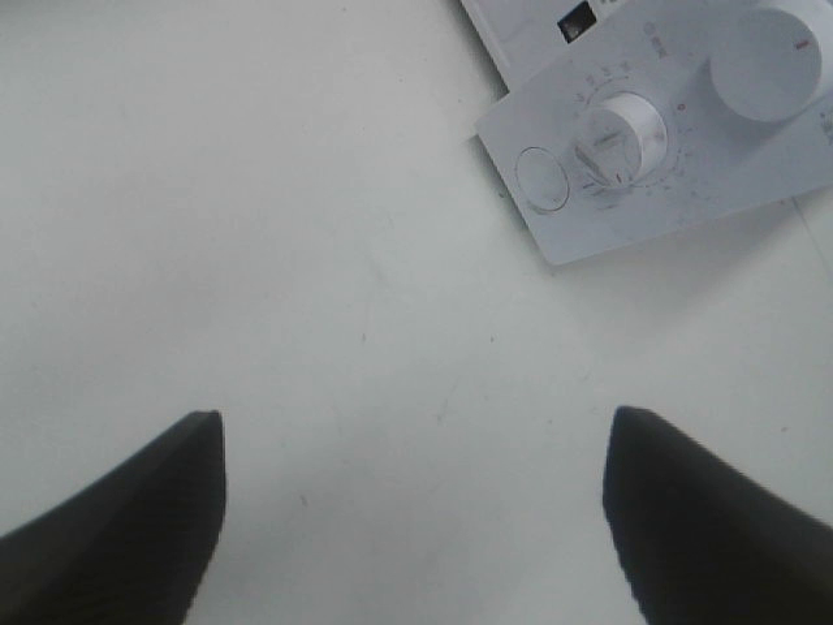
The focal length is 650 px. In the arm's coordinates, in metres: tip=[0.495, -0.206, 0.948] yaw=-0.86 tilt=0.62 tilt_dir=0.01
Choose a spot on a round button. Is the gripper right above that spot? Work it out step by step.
Round button: pixel (622, 133)
Where the gripper would land: (220, 392)
Gap right in the picture ≈ 0.137 m
Gap up in the picture ≈ 0.108 m
Picture right, in the arm's axes = (cos(yaw), sin(yaw)) = (cos(-0.86), sin(-0.86)) = (0.652, -0.758)
Picture up, in the arm's axes = (-sin(yaw), cos(yaw)) = (0.758, 0.652)
Move = gap right × picture right + gap up × picture up = 0.137 × (0.652, -0.758) + 0.108 × (0.758, 0.652) = (0.171, -0.033) m
Target = tip + move = (0.495, -0.206) + (0.171, -0.033) = (0.666, -0.239) m
Distance to move = √(0.171² + (-0.033)²) = 0.174 m
Lined up (within 0.02 m)? 0.174 ≥ 0.02, so no
